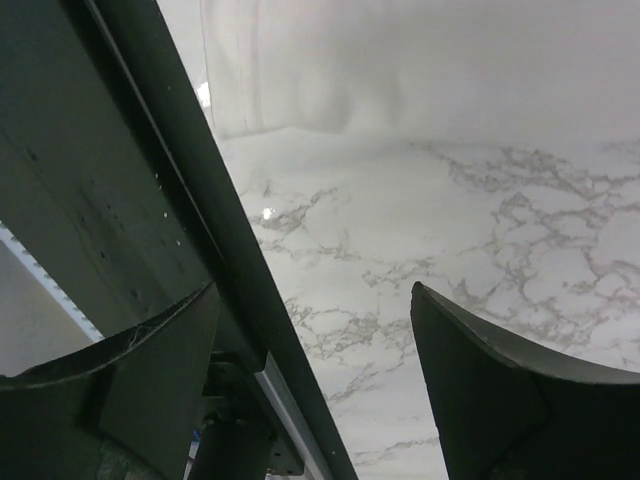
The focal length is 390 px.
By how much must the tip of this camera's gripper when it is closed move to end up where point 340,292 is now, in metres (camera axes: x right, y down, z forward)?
(0.016, 0.012, 0.096)

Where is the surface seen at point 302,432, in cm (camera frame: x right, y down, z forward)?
(-1.5, 18.3, 37.1)

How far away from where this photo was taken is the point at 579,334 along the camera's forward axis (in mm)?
241

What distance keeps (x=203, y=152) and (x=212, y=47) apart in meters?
0.052

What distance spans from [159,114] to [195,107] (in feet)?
0.065

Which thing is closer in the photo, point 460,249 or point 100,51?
point 100,51

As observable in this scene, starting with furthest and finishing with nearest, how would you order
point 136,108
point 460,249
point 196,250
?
point 196,250 → point 460,249 → point 136,108

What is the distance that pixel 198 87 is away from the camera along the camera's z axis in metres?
0.175

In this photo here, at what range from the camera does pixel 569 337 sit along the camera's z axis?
9.61 inches

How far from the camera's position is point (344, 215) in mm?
209

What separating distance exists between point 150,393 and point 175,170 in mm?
145

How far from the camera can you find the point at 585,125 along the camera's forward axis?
6.45 inches

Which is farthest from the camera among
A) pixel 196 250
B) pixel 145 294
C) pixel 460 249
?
pixel 145 294

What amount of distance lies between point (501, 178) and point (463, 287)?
2.87 inches

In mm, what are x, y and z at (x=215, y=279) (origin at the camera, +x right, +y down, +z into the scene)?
(-66, 25, 250)

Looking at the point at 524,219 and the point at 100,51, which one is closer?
the point at 100,51

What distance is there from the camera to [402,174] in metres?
0.189

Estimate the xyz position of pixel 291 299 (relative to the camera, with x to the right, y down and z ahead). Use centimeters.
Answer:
(-1.7, 3.8, 25.5)

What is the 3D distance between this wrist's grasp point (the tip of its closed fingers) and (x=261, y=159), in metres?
0.080

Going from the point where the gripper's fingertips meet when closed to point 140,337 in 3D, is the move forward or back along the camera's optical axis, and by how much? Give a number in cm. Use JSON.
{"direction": "back", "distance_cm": 5.5}

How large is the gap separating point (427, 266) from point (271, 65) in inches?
5.29

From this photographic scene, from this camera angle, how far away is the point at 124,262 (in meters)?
0.246

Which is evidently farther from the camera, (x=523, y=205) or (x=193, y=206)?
(x=193, y=206)

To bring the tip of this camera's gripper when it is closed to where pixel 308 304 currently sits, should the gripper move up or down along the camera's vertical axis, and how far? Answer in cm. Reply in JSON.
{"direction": "down", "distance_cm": 2.1}

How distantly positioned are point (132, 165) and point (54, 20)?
6.8 centimetres

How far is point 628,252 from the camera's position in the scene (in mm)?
200

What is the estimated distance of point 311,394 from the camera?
33.2 centimetres
